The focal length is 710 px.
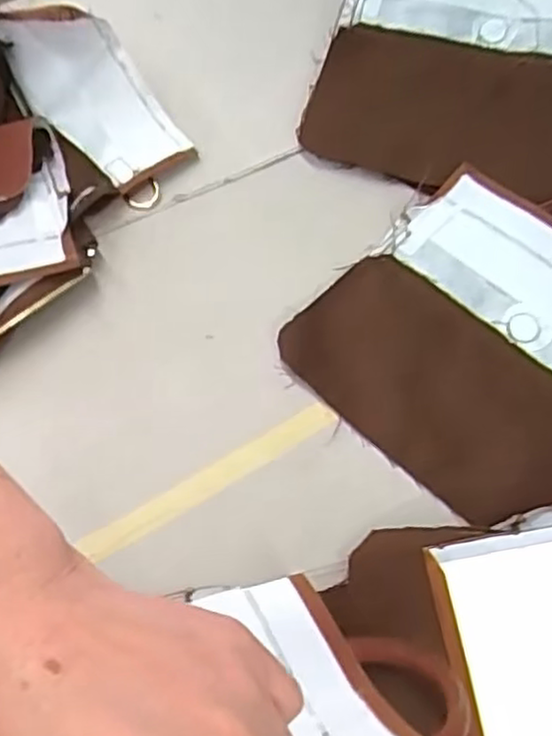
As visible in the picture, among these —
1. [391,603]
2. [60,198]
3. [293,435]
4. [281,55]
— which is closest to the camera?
[391,603]

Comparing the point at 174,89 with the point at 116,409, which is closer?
the point at 116,409

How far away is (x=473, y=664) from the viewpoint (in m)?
0.402

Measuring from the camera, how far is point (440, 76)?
57.6 cm

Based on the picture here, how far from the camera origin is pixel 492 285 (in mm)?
521

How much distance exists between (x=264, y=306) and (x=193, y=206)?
11.5 centimetres

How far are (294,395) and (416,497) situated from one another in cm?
10.7

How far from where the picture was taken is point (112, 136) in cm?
57.6

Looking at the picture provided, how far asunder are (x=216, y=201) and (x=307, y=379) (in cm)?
17.3

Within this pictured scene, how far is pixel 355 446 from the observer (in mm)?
478

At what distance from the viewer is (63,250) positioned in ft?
1.668

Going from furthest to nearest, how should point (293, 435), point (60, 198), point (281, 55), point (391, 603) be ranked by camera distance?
point (281, 55) > point (60, 198) > point (293, 435) > point (391, 603)

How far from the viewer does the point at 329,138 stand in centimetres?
58.8

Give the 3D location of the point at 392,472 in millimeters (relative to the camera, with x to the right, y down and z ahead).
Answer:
(78, 70, 472)

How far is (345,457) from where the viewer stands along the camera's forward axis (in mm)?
473

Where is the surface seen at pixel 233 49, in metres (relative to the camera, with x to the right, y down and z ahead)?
(-0.041, -0.304, 0.692)

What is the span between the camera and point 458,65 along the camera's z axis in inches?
22.79

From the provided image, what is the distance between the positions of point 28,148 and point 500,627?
1.472ft

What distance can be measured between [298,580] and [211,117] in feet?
1.390

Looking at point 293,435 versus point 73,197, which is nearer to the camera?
point 293,435

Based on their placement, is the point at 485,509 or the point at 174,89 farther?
the point at 174,89

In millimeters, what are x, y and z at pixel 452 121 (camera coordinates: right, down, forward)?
(138, -192, 569)

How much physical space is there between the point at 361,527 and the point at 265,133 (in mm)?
345
